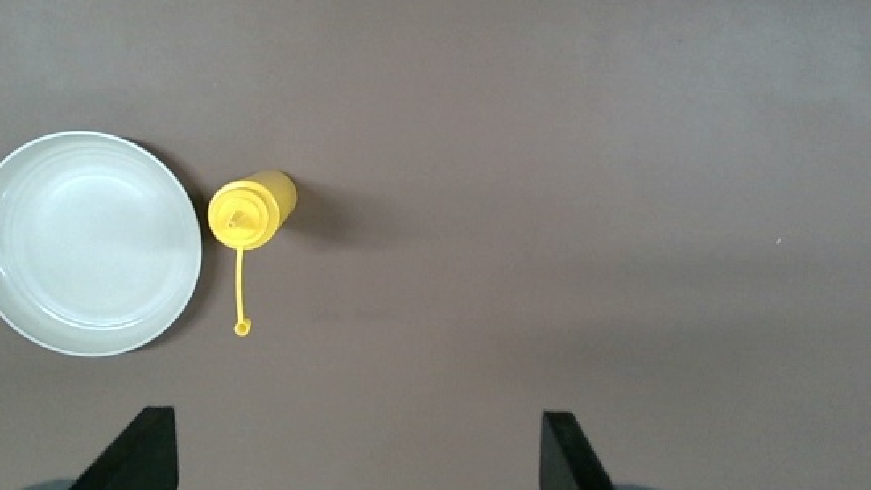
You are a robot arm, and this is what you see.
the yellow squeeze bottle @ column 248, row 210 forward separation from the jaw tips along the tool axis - 0.251 m
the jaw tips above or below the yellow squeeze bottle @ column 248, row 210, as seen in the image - below
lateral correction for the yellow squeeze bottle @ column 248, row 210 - left
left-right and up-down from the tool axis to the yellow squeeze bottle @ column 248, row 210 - left: 0.089 m; up: 0.023 m
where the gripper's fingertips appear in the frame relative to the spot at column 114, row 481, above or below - above
